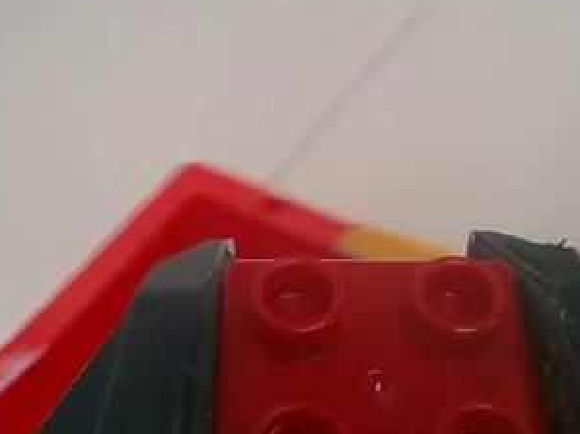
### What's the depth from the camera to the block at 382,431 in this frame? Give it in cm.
7.0 cm

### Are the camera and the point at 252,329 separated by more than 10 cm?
no

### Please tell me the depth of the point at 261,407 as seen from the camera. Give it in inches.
2.8 in

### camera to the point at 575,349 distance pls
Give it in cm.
6.8 cm

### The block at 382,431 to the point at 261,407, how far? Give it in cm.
1.1 cm

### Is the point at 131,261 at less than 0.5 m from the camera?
yes

